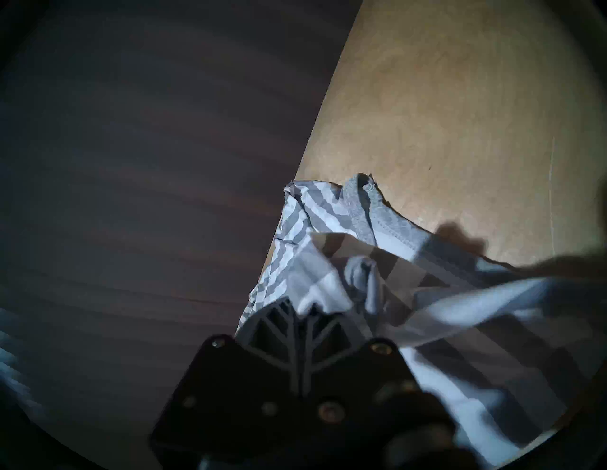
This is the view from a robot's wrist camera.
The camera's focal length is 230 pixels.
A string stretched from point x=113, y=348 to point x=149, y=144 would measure 105.5 centimeters.
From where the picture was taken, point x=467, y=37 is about 12.9 centimeters away.
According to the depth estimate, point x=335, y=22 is 66.9 centimeters from the camera.
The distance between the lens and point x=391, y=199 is 18.0 centimeters.
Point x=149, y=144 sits 68.6 centimeters from the camera.
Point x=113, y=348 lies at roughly 101.2 centimeters from the camera.
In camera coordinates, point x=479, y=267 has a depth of 11.2 centimeters.
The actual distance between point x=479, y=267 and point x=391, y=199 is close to 8.5 centimeters.
